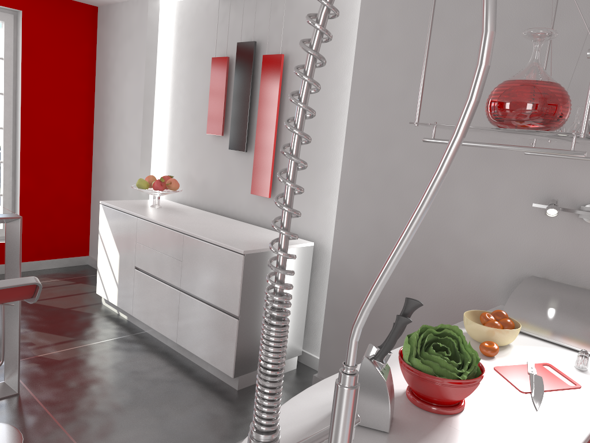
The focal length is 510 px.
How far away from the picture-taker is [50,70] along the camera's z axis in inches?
189

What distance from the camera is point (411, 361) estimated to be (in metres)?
1.36

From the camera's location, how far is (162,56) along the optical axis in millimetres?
4638

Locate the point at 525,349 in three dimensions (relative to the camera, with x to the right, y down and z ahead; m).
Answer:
(0.84, 0.47, 1.87)

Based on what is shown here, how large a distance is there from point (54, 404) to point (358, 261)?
1846 mm

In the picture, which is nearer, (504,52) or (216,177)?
(504,52)

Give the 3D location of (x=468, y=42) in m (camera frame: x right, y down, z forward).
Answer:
(0.83, -0.86, 2.44)

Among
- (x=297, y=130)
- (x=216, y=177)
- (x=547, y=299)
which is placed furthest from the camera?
(x=216, y=177)

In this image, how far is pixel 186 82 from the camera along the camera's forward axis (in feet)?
14.5

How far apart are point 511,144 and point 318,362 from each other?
1926mm

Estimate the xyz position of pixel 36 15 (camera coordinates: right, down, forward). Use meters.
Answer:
(-2.35, -1.87, 4.63)

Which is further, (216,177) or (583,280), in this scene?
(216,177)

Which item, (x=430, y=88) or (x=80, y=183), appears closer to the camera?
(x=430, y=88)

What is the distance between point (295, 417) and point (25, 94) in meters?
4.54

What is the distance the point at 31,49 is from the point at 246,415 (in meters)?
3.84

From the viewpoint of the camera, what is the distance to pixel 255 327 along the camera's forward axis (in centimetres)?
313

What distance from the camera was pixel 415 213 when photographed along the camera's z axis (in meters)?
0.48

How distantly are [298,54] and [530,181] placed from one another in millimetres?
1853

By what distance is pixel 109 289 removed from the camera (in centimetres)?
411

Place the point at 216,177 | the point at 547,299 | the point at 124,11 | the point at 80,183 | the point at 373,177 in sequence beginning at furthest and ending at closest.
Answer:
1. the point at 80,183
2. the point at 124,11
3. the point at 216,177
4. the point at 373,177
5. the point at 547,299

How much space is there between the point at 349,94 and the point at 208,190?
5.23 feet

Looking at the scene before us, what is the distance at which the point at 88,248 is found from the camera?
5397mm

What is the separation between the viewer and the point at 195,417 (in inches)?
109
